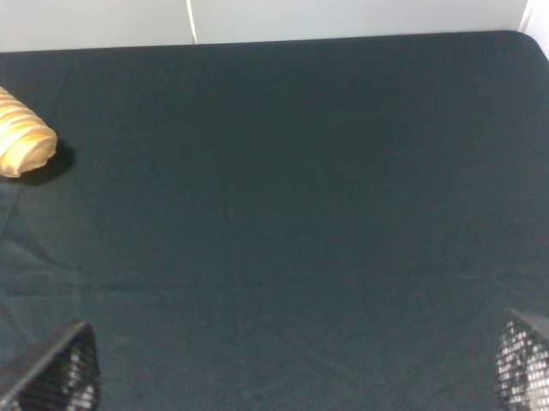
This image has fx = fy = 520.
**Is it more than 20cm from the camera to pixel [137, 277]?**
yes

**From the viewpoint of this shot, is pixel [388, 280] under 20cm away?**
no

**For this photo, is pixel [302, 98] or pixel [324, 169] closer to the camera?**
pixel [324, 169]

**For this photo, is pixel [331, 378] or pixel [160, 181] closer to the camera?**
pixel [331, 378]

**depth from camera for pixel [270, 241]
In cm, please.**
46.2

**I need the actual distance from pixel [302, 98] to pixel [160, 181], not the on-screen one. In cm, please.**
19.9

